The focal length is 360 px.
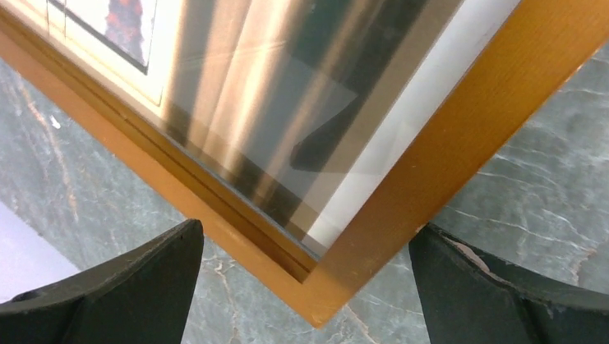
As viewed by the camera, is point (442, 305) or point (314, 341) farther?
point (314, 341)

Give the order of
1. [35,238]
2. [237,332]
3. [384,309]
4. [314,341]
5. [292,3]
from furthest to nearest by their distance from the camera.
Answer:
[35,238]
[237,332]
[314,341]
[384,309]
[292,3]

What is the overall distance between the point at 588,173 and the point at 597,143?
10 millimetres

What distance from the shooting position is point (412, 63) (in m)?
0.120

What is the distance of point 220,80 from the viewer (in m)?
0.165

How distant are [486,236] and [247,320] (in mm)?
179

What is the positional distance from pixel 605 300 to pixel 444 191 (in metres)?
0.056

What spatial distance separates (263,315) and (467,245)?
16.8 cm

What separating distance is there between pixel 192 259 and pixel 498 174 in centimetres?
11.6

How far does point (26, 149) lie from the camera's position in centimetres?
30.5

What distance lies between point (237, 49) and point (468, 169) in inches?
4.11

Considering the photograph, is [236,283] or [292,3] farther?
[236,283]

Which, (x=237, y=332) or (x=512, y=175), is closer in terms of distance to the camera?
(x=512, y=175)

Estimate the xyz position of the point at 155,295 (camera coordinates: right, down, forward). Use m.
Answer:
(-0.043, 0.036, 0.102)

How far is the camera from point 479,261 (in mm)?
94

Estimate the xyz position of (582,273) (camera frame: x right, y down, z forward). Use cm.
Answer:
(10.0, 3.7, 12.4)

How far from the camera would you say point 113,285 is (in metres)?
0.082

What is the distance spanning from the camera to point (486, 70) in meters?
0.098

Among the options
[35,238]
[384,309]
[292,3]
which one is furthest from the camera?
[35,238]

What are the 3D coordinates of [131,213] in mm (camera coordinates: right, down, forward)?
(-128, 31, 264)

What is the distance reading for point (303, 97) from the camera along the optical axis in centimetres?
14.9

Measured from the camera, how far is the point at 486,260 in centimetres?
9.4

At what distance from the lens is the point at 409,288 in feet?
0.543
